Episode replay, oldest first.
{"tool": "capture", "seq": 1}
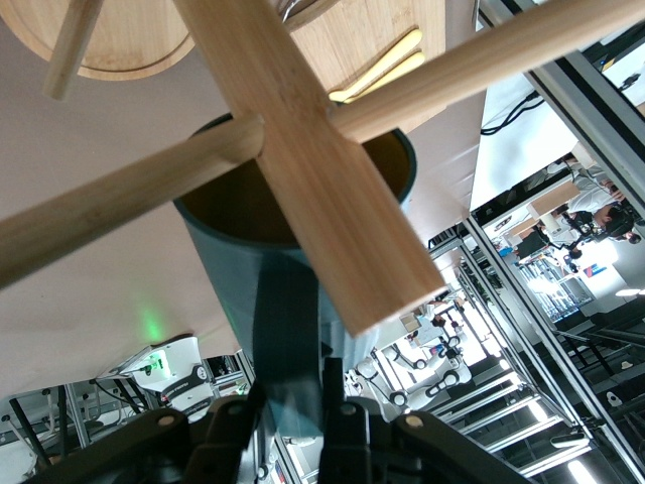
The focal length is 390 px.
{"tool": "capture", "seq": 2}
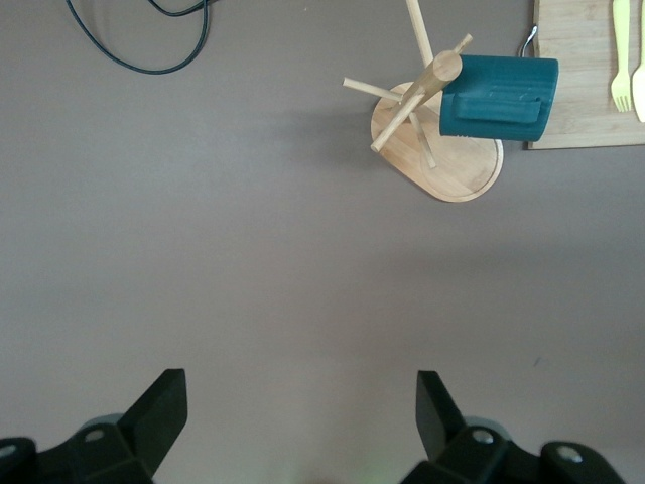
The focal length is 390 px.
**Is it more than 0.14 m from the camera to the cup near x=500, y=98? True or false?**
True.

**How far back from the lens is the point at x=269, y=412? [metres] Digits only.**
0.70

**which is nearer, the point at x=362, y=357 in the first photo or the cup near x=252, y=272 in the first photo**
cup near x=252, y=272 in the first photo

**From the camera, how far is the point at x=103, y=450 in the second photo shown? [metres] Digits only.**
0.10

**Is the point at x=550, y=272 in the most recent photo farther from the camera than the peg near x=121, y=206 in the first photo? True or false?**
True.

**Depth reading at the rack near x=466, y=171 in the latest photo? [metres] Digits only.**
0.61

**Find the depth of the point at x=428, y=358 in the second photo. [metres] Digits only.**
0.67

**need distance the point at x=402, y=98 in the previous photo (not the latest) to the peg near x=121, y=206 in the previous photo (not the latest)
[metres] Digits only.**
0.06

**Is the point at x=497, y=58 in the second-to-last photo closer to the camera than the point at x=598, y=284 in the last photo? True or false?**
True.

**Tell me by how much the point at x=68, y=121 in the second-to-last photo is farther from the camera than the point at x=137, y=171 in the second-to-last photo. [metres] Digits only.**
0.26

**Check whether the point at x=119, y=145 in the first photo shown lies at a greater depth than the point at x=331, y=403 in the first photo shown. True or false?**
True.

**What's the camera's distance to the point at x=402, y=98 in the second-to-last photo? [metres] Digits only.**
0.08

